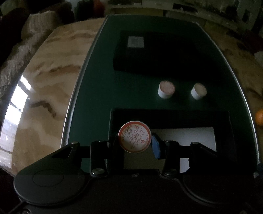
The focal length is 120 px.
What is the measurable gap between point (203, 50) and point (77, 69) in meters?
0.490

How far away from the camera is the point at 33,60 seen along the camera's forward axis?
413 mm

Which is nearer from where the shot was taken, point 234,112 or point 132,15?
point 234,112

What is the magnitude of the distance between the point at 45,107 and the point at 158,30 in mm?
528

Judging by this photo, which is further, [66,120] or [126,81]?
[126,81]

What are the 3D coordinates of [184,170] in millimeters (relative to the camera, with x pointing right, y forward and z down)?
(103, 212, 130)

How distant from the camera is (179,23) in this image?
0.535 m

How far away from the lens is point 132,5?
134.6 centimetres

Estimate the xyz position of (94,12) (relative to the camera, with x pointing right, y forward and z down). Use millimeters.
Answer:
(-586, 1378, -1392)

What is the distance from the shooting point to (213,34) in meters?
0.542

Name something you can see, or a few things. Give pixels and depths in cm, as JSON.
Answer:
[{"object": "round labelled tub", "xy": [135, 136], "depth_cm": 13.0}]

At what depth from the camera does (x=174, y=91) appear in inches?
11.18

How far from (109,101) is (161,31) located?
405 millimetres

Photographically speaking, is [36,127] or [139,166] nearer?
[139,166]

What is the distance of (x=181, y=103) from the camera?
11.62 inches

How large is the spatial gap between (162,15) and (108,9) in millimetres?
795

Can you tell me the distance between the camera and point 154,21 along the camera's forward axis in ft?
1.699

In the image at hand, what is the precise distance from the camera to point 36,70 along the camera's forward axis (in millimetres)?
376
